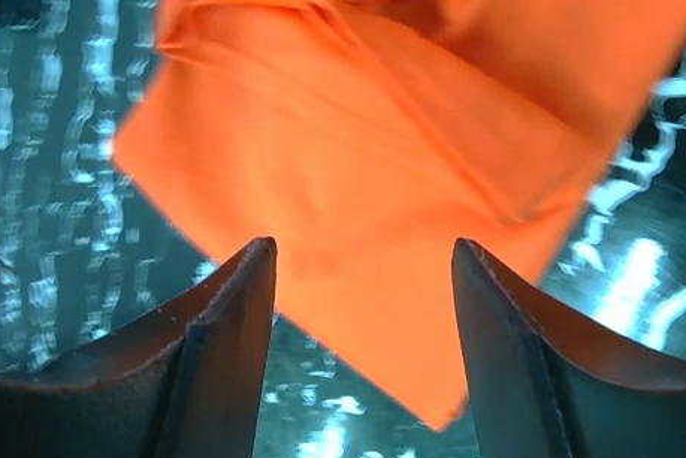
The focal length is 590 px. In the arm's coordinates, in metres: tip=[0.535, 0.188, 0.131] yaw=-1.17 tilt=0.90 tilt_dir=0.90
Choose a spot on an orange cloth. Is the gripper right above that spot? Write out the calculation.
Orange cloth: at (428, 9)
Going straight down, the gripper lands at: (466, 208)
Error right in the picture ≈ -0.028 m
Error up in the picture ≈ 0.076 m
Picture right, in the arm's axes = (cos(yaw), sin(yaw)) = (cos(-1.17), sin(-1.17)) = (0.390, -0.921)
Picture up, in the arm's axes = (-sin(yaw), cos(yaw)) = (0.921, 0.390)
Move = error right × picture right + error up × picture up = -0.028 × (0.390, -0.921) + 0.076 × (0.921, 0.390) = (0.059, 0.055) m
Target = tip + move = (0.535, 0.188) + (0.059, 0.055) = (0.594, 0.243) m
Distance to move = √(0.059² + 0.055²) = 0.081 m
Lined up (within 0.02 m)? 0.081 ≥ 0.02, so no
